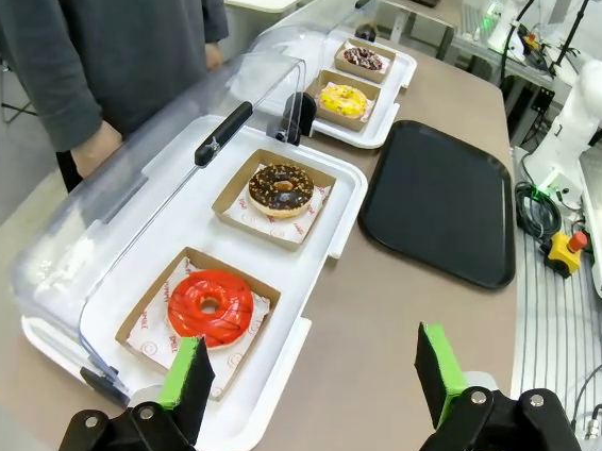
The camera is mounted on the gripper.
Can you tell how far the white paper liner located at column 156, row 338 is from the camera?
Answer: 398 millimeters
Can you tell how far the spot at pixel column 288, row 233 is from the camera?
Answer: 522 millimeters
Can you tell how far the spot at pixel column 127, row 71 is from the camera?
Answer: 525 millimeters
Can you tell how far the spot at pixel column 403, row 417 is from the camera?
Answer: 391 millimeters
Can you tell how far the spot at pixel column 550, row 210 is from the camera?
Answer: 856 millimeters
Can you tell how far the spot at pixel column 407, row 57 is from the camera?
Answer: 908 millimeters
